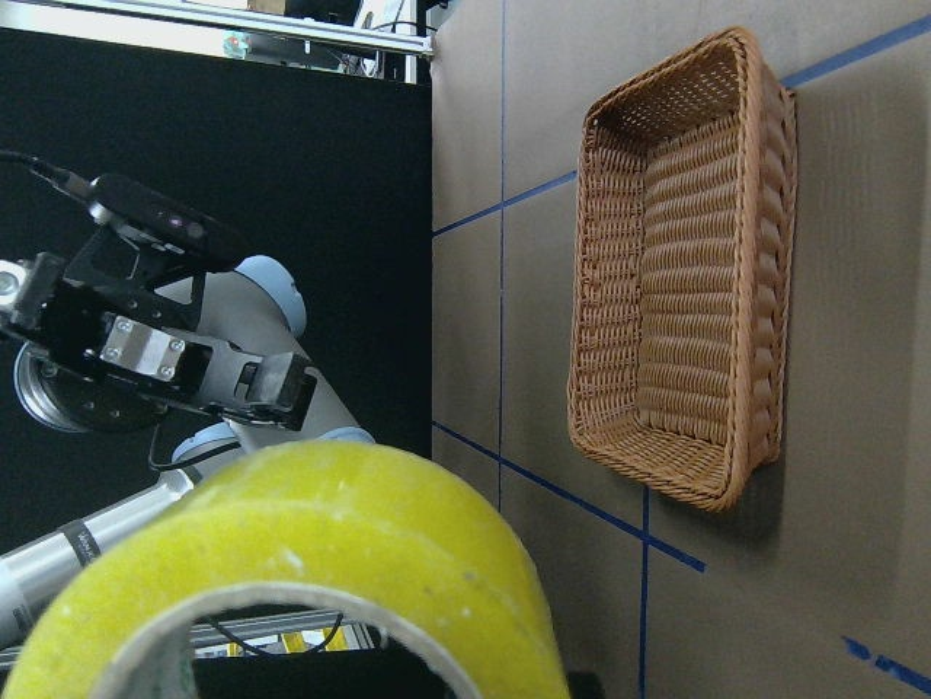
### Which half of the photo should I crop off to remove the basket at pixel (687, 160), left or right?
right

### Measuring x from the photo's centre, increasing to the right, is the basket at pixel (687, 160)'s horizontal error positive or negative?
positive

